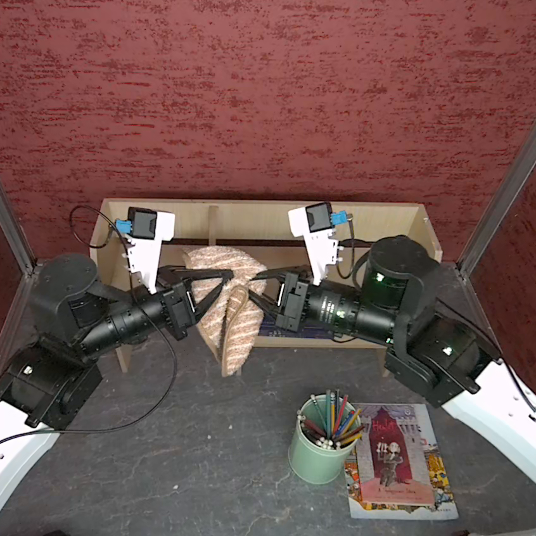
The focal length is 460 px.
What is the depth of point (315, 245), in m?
0.528
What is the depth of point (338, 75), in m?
0.882
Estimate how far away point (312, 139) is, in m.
0.985
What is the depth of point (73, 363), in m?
0.493
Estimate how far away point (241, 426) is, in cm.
94.1
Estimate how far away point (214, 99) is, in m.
0.919
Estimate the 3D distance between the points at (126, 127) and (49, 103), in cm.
15.5
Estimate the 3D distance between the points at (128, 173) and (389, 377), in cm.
74.4
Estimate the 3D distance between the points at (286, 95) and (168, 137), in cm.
26.1
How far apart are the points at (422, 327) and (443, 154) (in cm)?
68.4
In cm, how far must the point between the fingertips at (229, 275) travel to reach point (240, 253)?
3.0
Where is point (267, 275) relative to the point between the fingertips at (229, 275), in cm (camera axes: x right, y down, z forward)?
4.6, 0.1, -2.1
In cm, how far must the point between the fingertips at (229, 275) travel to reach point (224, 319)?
5.6
